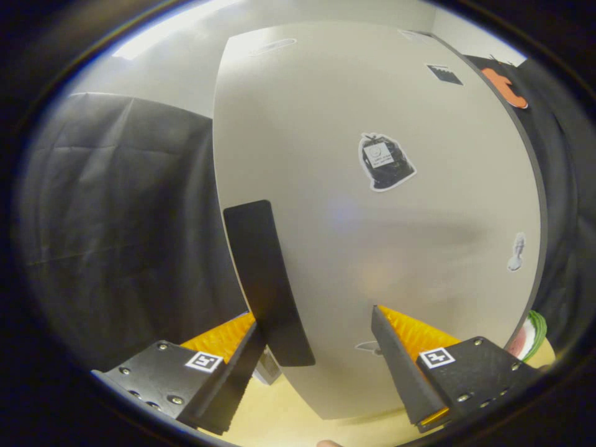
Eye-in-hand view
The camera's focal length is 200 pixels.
How much distance lies between point (189, 292) and point (157, 297), point to point in cm? Format: JSON
Answer: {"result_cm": 14.9}
How much distance lies between point (212, 244) and point (219, 237), point to point in cm? Format: JSON
Answer: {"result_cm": 5.3}
How much distance lies between point (227, 261) and point (195, 326), point to point in cm? Format: JSON
Answer: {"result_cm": 37.7}
Need the farther of point (195, 326) and point (227, 261) from the camera. Format: JSON
Answer: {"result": "point (227, 261)"}
